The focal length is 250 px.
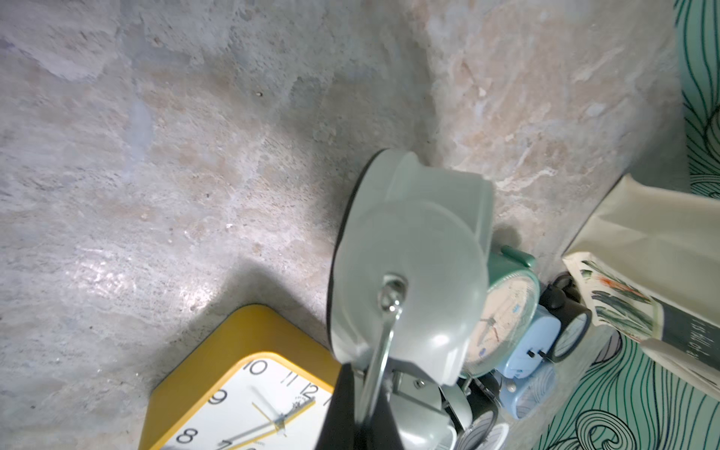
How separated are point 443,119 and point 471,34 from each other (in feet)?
0.18

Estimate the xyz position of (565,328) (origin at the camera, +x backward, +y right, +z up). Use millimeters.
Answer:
(-341, 285, -125)

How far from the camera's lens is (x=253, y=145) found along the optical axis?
14.1 cm

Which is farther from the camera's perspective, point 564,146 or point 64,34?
point 564,146

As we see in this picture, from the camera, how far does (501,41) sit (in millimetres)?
188

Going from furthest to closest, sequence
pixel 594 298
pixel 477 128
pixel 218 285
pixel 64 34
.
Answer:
pixel 594 298 → pixel 477 128 → pixel 218 285 → pixel 64 34

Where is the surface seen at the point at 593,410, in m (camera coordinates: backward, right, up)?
(-0.625, 0.594, -0.421)

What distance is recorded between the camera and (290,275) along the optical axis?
0.18 meters

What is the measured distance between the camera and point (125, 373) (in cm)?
15.3

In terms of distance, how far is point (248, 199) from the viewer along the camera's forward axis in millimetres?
149

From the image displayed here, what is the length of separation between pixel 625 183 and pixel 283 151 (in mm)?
445

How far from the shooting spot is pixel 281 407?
177mm

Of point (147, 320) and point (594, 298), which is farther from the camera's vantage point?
point (594, 298)

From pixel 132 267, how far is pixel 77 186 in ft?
0.14

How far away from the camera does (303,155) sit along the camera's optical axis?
0.15 meters

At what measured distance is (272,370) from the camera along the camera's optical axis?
0.16m

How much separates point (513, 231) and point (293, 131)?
25.2 cm
